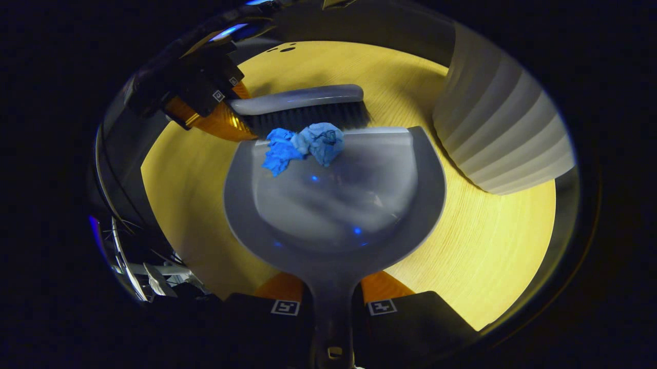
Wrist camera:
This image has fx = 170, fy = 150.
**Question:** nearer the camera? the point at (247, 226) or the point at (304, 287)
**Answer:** Going with the point at (304, 287).

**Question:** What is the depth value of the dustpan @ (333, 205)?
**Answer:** Roughly 14.9 centimeters.

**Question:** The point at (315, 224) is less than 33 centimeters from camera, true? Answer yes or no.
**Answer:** yes

